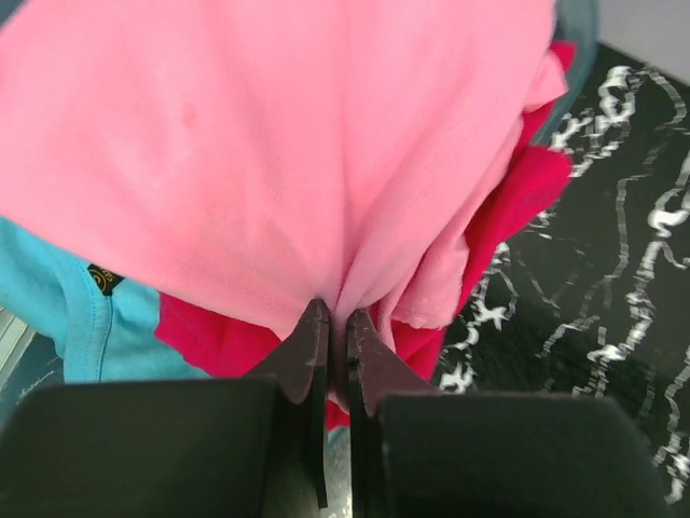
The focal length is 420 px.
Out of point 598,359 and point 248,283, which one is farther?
point 598,359

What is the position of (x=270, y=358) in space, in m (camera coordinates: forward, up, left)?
(0.094, -0.022, 0.017)

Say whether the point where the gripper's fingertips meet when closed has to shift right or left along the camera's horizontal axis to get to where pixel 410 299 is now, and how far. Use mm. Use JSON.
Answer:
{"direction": "right", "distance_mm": 24}

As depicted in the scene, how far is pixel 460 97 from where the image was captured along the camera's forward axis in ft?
0.50

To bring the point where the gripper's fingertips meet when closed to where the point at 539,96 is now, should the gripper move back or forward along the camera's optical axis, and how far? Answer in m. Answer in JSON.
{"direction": "forward", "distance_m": 0.024}

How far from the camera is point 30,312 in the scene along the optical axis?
19.2 centimetres

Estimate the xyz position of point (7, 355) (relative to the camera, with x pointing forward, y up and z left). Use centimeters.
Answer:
(24.9, -5.6, 20.4)

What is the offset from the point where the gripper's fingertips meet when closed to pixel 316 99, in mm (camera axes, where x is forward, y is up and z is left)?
(2, 78, 9)

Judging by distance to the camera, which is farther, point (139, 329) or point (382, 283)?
point (139, 329)

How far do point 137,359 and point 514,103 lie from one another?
0.20 metres

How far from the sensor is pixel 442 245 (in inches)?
5.70

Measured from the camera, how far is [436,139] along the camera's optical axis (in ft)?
0.48

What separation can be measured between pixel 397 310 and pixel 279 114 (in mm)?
81

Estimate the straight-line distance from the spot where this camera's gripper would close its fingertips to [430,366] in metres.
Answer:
0.04

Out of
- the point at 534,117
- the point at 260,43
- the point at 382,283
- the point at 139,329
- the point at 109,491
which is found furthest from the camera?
the point at 139,329

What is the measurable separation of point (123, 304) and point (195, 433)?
0.19 metres

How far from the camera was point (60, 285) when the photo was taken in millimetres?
195

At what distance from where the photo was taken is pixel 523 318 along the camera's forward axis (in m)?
0.27

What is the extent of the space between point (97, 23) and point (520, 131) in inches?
6.49

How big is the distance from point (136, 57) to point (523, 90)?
0.14 meters

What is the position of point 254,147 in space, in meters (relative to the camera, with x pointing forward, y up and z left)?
(0.147, 0.040, 0.032)

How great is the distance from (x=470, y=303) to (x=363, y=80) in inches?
6.43

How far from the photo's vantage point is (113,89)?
14.9cm

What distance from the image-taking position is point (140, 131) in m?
0.15

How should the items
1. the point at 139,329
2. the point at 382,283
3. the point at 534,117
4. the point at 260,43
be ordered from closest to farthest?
the point at 382,283 → the point at 260,43 → the point at 534,117 → the point at 139,329

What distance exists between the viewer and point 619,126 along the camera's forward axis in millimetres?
287

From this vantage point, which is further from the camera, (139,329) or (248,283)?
(139,329)
